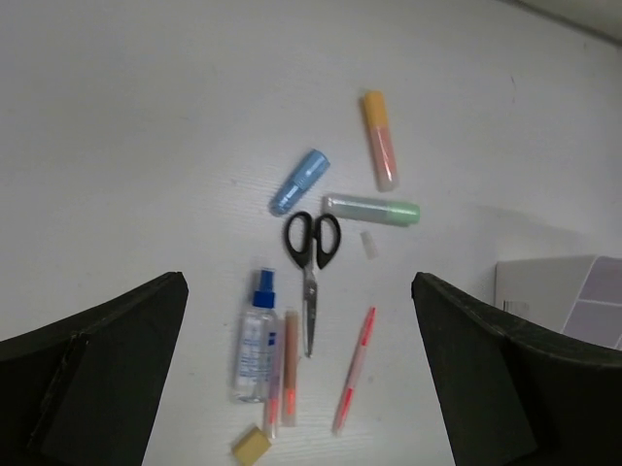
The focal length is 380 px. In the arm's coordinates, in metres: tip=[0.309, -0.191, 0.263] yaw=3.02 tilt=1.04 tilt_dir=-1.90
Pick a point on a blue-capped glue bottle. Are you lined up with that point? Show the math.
Blue-capped glue bottle: pixel (258, 325)
Spot straight below the gripper: (226, 282)
Gap right in the picture ≈ 0.028 m
Gap up in the picture ≈ -0.042 m
Picture right, in the arm's axes = (cos(yaw), sin(yaw)) = (cos(3.02), sin(3.02)) = (-0.993, 0.121)
Picture up, in the arm's axes = (-sin(yaw), cos(yaw)) = (-0.121, -0.993)
Move = gap right · picture right + gap up · picture up = 0.028 · (-0.993, 0.121) + (-0.042) · (-0.121, -0.993) = (-0.023, 0.045) m
Target = tip + move = (0.309, -0.191) + (-0.023, 0.045) = (0.286, -0.146) m
Length of the move = √((-0.023)² + 0.045²) = 0.051 m
Lined up (within 0.02 m)? 0.051 ≥ 0.02, so no
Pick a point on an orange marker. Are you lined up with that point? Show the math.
Orange marker: pixel (290, 366)
Spot straight below the gripper: (226, 282)
Gap right in the picture ≈ 0.066 m
Gap up in the picture ≈ -0.088 m
Picture right, in the arm's axes = (cos(yaw), sin(yaw)) = (cos(3.02), sin(3.02)) = (-0.993, 0.121)
Picture up, in the arm's axes = (-sin(yaw), cos(yaw)) = (-0.121, -0.993)
Move = gap right · picture right + gap up · picture up = 0.066 · (-0.993, 0.121) + (-0.088) · (-0.121, -0.993) = (-0.055, 0.095) m
Target = tip + move = (0.309, -0.191) + (-0.055, 0.095) = (0.254, -0.096) m
Length of the move = √((-0.055)² + 0.095²) = 0.110 m
Lined up (within 0.02 m)? 0.110 ≥ 0.02, so no
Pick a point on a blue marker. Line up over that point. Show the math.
Blue marker: pixel (314, 164)
Spot straight below the gripper: (226, 282)
Gap right in the picture ≈ 0.090 m
Gap up in the picture ≈ 0.129 m
Picture right, in the arm's axes = (cos(yaw), sin(yaw)) = (cos(3.02), sin(3.02)) = (-0.993, 0.121)
Picture up, in the arm's axes = (-sin(yaw), cos(yaw)) = (-0.121, -0.993)
Move = gap right · picture right + gap up · picture up = 0.090 · (-0.993, 0.121) + 0.129 · (-0.121, -0.993) = (-0.105, -0.117) m
Target = tip + move = (0.309, -0.191) + (-0.105, -0.117) = (0.204, -0.308) m
Length of the move = √((-0.105)² + (-0.117)²) = 0.157 m
Lined up before the move (within 0.02 m)? 0.157 ≥ 0.02, so no
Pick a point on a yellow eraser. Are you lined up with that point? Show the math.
Yellow eraser: pixel (256, 444)
Spot straight below the gripper: (226, 282)
Gap right in the picture ≈ 0.031 m
Gap up in the picture ≈ -0.160 m
Picture right, in the arm's axes = (cos(yaw), sin(yaw)) = (cos(3.02), sin(3.02)) = (-0.993, 0.121)
Picture up, in the arm's axes = (-sin(yaw), cos(yaw)) = (-0.121, -0.993)
Move = gap right · picture right + gap up · picture up = 0.031 · (-0.993, 0.121) + (-0.160) · (-0.121, -0.993) = (-0.011, 0.163) m
Target = tip + move = (0.309, -0.191) + (-0.011, 0.163) = (0.298, -0.028) m
Length of the move = √((-0.011)² + 0.163²) = 0.163 m
Lined up (within 0.02 m)? 0.163 ≥ 0.02, so no
